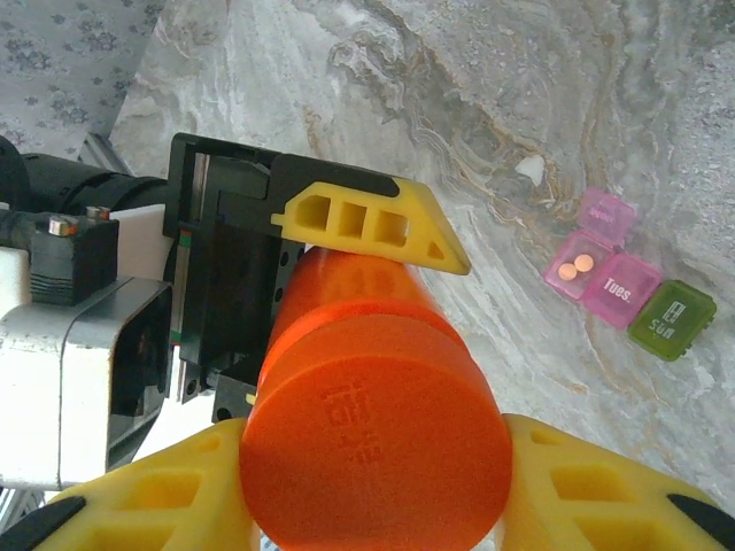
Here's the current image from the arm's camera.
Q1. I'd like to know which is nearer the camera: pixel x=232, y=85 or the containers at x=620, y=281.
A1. The containers at x=620, y=281

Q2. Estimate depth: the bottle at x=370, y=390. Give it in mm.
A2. 72 mm

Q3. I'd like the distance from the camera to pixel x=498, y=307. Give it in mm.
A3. 323 mm

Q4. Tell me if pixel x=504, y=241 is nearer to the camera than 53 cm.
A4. Yes

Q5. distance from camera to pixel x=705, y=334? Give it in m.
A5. 0.256 m

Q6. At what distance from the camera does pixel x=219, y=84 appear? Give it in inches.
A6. 19.8 in

